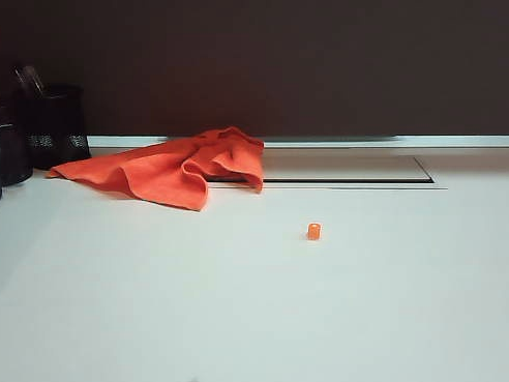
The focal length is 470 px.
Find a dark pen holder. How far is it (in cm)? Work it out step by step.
Position in the image: (50, 117)
Opposite edges: (46, 87), (62, 163)
Span in the image = sqrt((62 - 46)**2 + (163 - 87)**2) = 78 px
Real span ~ 10.9 cm
Depth = focal length * real span / span in the image = 470 * 10.9 / 78 = 65.7 cm
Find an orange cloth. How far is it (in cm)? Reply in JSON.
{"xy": [167, 172], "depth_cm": 59.4}
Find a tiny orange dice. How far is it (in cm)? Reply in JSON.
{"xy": [313, 228], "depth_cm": 46.7}
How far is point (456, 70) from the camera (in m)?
0.638
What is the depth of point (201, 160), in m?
0.614
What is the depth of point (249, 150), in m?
0.630
